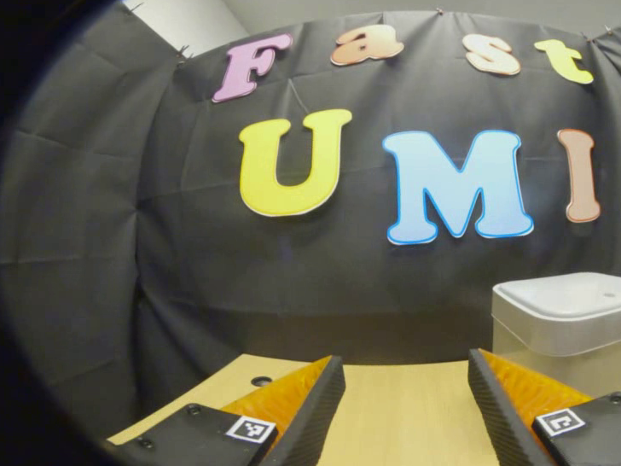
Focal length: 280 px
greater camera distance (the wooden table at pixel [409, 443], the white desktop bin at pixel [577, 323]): the wooden table
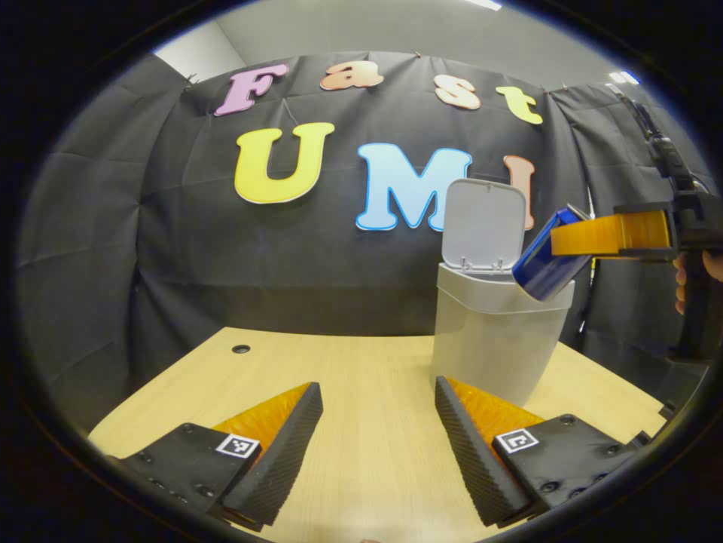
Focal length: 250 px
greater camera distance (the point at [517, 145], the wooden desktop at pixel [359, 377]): the point at [517, 145]
